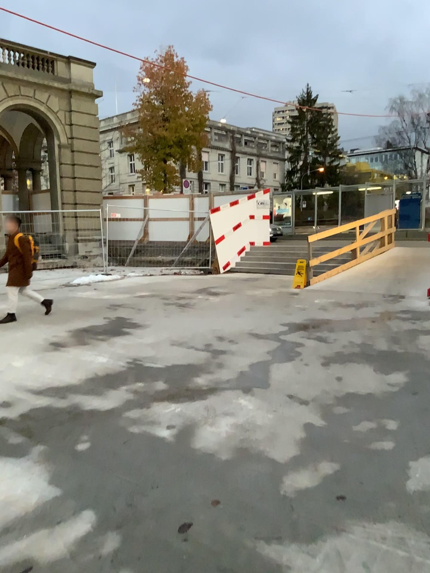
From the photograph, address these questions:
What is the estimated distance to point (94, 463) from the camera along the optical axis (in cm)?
292

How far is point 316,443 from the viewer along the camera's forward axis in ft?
10.1

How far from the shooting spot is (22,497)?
260 centimetres

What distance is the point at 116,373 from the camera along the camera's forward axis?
466 centimetres

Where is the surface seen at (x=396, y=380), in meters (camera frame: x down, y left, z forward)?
(0.87, -1.57, 4.11)

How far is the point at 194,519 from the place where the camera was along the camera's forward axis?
7.68 ft

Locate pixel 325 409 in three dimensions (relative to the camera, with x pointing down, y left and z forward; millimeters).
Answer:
(979, -837, 3598)

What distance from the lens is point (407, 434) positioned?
3141 millimetres

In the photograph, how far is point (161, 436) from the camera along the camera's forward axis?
10.7 feet

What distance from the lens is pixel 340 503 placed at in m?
2.41

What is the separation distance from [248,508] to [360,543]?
56cm

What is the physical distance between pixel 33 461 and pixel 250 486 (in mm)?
1386

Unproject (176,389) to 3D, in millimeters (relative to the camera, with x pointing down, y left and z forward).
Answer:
(960, 326, 4180)

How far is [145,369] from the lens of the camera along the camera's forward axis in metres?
4.77

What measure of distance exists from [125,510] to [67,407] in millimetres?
1587
